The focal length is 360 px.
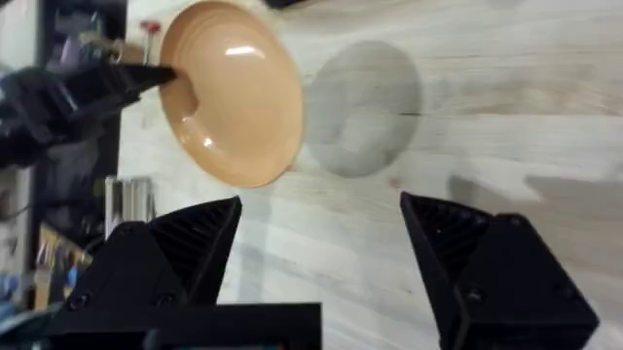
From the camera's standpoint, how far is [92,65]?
311mm

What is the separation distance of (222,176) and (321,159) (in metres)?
0.182

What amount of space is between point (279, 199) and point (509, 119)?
0.339 meters

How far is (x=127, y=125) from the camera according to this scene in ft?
2.982

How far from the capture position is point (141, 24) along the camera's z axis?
83.6 cm

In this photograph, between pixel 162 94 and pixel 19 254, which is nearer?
pixel 162 94

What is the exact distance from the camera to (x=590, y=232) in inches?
12.48

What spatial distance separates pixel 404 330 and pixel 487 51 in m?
0.331

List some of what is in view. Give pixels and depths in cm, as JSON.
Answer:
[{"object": "plate", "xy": [232, 92], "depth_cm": 34.7}]

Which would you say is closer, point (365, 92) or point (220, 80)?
point (220, 80)

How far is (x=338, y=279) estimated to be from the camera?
1.609ft

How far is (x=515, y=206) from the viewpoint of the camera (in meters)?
0.355

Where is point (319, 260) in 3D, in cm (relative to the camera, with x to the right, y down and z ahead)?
(0.6, 13.0, 51.1)

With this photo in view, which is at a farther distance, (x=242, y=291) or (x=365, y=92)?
(x=242, y=291)

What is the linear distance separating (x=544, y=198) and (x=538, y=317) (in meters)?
0.279

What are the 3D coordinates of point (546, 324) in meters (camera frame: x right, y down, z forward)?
(0.068, 0.046, 0.105)

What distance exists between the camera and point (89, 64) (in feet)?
0.996

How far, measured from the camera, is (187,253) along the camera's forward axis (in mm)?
146
